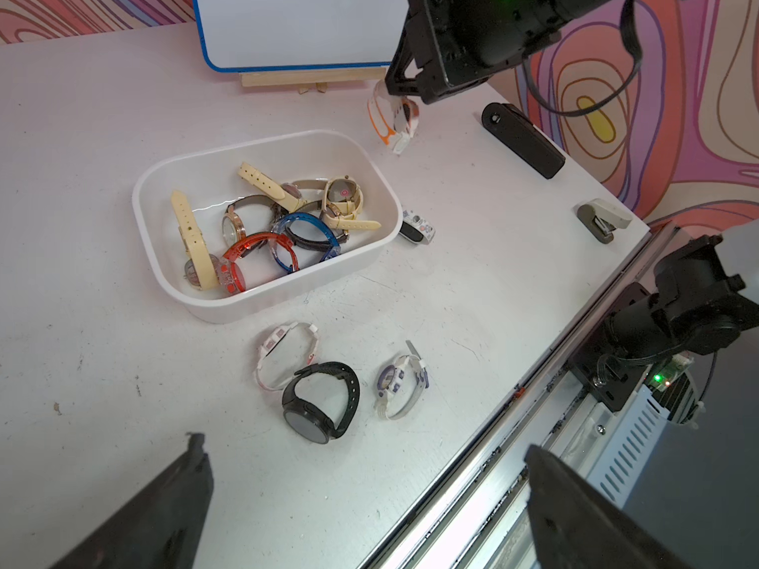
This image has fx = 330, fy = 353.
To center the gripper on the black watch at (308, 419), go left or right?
Left.
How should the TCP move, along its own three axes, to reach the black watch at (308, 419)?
43mm to the left, 121mm down, 125mm forward.
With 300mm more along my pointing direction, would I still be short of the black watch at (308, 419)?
No.
